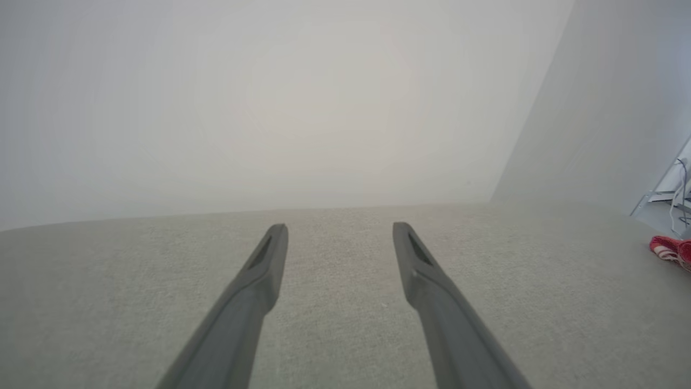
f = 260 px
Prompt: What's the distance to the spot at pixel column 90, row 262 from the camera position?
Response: Roughly 23.3 centimeters from the viewpoint.

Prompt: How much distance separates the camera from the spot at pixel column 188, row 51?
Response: 38.8 centimeters, roughly.

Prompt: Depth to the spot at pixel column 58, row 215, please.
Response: Looks like 44.3 centimeters.

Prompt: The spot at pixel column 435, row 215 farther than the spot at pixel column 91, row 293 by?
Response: Approximately 17.4 centimeters.

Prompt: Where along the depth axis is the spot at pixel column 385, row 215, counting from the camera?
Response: Looks like 36.2 centimeters.

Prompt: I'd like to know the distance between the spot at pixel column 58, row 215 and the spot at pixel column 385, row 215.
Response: roughly 57.7 centimeters

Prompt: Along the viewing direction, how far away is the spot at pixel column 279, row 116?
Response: Close to 47.3 centimeters.

